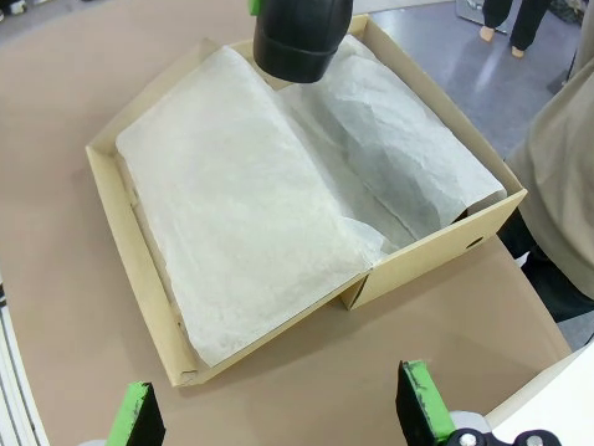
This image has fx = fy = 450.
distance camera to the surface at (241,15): 761 mm.
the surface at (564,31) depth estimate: 2572 mm.
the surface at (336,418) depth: 431 mm.
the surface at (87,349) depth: 448 mm.
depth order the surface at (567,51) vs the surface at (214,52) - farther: The surface at (567,51).
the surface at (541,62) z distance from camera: 2304 mm.
